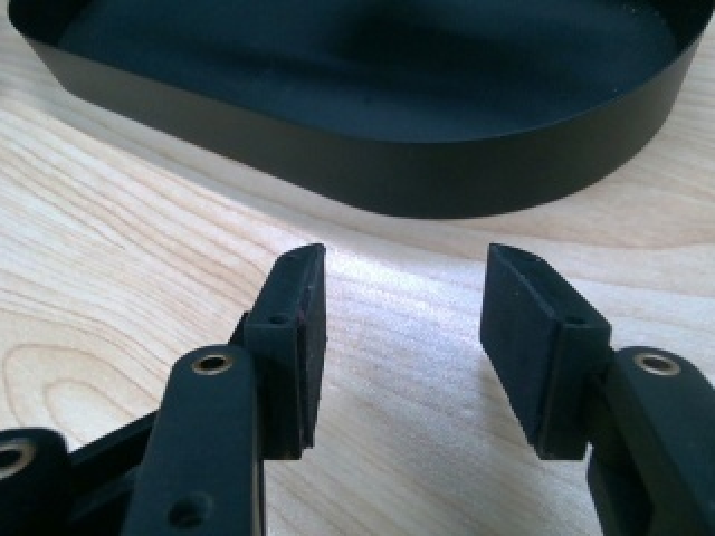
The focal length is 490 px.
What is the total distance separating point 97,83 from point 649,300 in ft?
0.663

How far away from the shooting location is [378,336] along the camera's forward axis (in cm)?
12.5

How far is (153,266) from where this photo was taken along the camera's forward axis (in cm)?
15.4

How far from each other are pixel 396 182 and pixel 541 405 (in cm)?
7.4

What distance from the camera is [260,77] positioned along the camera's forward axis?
198 mm

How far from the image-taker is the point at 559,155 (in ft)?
0.400

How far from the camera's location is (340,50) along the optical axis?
0.197 meters

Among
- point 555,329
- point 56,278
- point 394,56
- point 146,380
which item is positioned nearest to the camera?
point 555,329

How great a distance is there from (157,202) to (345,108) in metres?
0.074

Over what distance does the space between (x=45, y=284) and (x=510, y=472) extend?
0.492ft

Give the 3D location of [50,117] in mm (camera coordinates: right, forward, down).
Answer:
(-136, 215, -67)

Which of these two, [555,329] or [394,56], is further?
[394,56]

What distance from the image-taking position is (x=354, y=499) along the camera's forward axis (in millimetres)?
104

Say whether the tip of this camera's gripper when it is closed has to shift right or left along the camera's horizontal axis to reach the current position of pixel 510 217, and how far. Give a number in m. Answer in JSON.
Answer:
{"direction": "right", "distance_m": 0.033}

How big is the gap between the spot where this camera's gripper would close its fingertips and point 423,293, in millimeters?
18

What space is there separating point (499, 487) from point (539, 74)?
0.134 metres

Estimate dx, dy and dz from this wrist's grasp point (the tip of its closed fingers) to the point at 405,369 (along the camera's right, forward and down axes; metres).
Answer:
(0.001, 0.006, 0.018)

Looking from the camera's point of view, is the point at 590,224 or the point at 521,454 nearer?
the point at 521,454

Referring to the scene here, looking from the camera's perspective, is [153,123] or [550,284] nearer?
[550,284]

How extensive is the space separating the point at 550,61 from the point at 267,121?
103 millimetres

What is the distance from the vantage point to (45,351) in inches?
5.65

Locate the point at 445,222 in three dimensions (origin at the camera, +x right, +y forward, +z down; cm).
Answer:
(2.6, 14.1, -1.3)

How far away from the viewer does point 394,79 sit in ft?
0.591

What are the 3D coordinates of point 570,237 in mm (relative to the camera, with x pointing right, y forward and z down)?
(58, 130, -8)

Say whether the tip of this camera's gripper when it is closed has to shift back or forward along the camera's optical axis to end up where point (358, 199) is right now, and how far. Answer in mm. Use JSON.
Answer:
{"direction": "forward", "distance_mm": 34}

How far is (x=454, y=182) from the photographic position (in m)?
0.127

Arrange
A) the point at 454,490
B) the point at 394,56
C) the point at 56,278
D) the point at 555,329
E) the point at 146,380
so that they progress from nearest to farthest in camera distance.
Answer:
the point at 555,329 → the point at 454,490 → the point at 146,380 → the point at 56,278 → the point at 394,56
